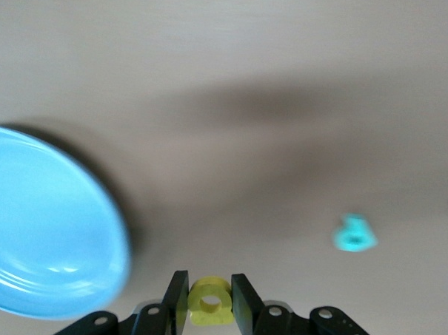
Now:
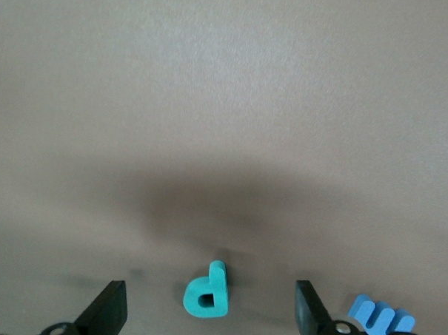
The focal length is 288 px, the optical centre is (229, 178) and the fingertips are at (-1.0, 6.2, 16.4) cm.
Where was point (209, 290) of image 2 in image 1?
[355, 234]
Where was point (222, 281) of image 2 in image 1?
[365, 226]
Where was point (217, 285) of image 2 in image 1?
[360, 230]
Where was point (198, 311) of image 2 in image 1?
[355, 248]
